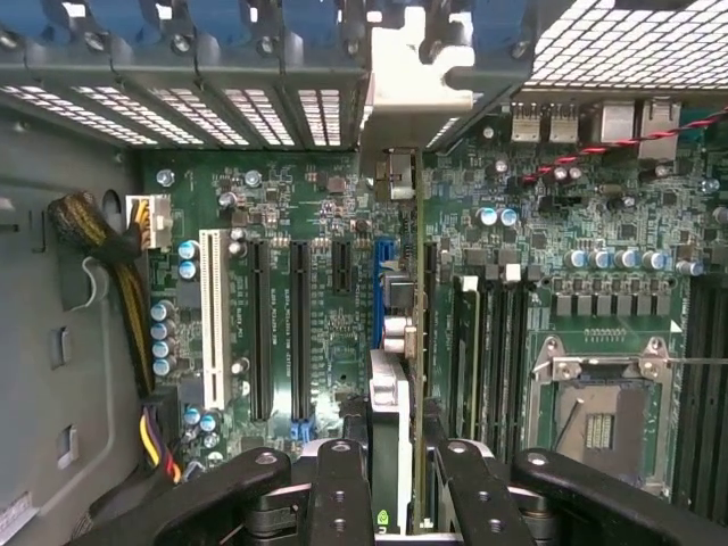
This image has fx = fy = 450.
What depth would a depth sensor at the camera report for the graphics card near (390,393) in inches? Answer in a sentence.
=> I'd estimate 5.2 inches.
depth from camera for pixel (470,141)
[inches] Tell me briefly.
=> 8.6 inches from the camera.
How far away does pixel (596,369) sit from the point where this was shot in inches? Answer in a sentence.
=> Its depth is about 9.1 inches.
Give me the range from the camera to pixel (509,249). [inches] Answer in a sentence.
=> It's about 8.7 inches away.
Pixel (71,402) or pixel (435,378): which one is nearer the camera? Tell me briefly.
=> Pixel (71,402), it seems.
